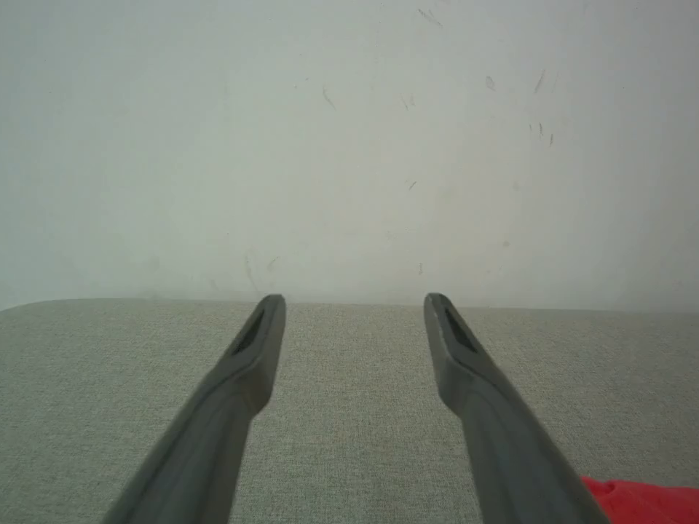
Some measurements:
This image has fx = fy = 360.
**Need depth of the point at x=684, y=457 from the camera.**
~22.7 centimetres

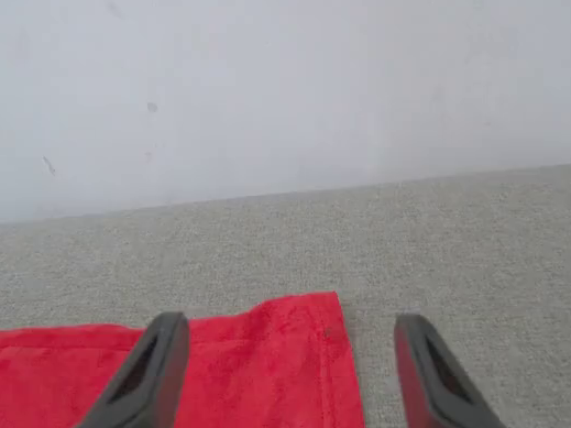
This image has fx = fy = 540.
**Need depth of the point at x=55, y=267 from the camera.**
~37.6 centimetres

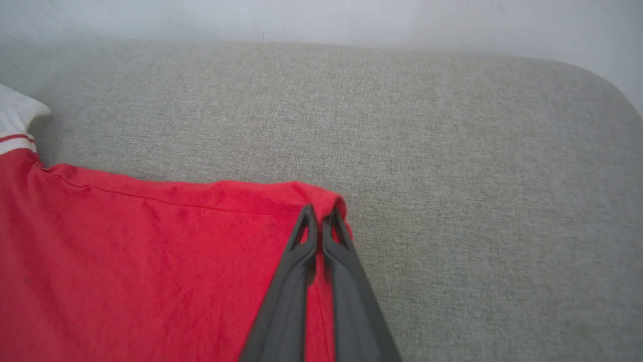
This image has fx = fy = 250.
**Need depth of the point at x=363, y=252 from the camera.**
~16.2 centimetres

